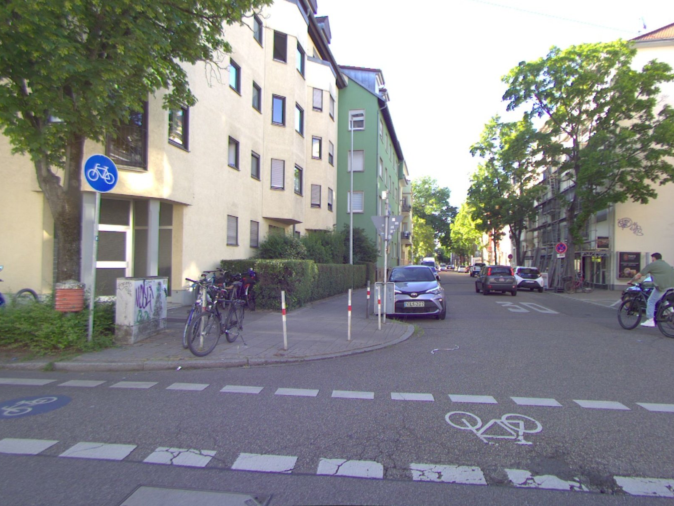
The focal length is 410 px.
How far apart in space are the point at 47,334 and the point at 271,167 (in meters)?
12.6

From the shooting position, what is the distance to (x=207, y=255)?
13675 millimetres

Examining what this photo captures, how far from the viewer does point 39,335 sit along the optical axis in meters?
6.43

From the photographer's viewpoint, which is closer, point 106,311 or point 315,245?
point 106,311

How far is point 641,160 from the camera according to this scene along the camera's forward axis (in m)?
24.9

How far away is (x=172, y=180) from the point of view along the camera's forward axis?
11.5 meters

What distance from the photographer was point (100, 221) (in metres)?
12.2

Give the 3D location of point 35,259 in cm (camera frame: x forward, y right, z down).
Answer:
(1025, -737, 14)

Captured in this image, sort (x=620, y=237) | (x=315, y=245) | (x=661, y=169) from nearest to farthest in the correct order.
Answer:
(x=315, y=245)
(x=661, y=169)
(x=620, y=237)

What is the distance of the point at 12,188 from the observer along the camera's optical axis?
10.3m

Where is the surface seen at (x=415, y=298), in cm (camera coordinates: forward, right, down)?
(1115, 210, 118)

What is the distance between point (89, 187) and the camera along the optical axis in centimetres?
670

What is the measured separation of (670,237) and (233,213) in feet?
83.6

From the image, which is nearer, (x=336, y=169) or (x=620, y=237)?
(x=620, y=237)

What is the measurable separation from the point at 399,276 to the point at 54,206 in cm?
968

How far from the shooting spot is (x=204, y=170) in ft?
44.1

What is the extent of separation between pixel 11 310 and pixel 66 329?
1.00m

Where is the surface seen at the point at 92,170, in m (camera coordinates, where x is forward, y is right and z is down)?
(6.75, -3.94, -1.28)

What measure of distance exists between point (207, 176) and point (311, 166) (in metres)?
11.0

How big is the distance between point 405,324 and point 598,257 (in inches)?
932

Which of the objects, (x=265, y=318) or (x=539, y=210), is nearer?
(x=265, y=318)

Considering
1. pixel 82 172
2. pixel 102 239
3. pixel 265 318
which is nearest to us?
pixel 82 172

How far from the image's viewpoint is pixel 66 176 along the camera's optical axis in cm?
683
